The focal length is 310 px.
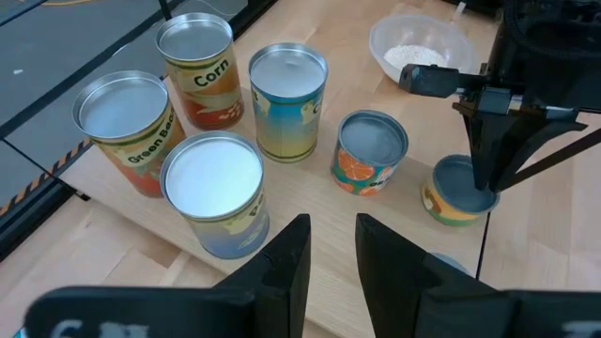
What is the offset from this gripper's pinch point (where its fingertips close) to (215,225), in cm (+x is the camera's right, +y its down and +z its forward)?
(-6.8, 1.6, 9.0)

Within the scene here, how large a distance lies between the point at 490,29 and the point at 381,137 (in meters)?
0.466

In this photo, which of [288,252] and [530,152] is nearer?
[288,252]

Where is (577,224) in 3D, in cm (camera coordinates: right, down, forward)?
(33.5, 6.4, 36.7)

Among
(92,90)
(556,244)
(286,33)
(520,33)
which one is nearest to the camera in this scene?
(520,33)

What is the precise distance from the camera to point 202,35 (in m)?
0.281

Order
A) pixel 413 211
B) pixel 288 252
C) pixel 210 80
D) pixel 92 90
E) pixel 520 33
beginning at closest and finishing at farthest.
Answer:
1. pixel 288 252
2. pixel 520 33
3. pixel 92 90
4. pixel 210 80
5. pixel 413 211

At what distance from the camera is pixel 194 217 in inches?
7.39

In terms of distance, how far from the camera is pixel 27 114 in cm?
149.9

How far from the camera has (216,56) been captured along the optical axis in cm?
26.5

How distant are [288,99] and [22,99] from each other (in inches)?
76.71

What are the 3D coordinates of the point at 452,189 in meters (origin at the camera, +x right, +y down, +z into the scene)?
(0.145, 0.017, 0.294)

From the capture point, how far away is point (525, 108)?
232mm

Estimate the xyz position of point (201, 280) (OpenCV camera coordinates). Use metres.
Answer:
(-0.103, 0.109, 0.306)

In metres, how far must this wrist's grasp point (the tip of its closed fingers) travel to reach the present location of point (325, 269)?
0.187

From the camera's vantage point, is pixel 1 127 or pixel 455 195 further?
pixel 1 127

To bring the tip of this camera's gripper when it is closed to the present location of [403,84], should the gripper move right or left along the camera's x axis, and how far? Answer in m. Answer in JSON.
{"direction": "right", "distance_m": 0.075}

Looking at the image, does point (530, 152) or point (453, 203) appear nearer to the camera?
point (530, 152)

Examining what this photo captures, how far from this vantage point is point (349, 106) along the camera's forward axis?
0.445m

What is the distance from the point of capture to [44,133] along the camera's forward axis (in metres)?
1.455

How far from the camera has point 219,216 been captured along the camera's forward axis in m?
0.188

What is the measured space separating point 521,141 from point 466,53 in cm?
27.4

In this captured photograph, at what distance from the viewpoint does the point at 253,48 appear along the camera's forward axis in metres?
0.498

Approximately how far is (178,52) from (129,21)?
2.088m

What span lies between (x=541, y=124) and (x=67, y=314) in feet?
0.935

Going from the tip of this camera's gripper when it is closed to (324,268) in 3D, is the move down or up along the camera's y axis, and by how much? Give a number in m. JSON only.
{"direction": "down", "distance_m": 0.070}

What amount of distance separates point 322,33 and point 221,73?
12.36 inches
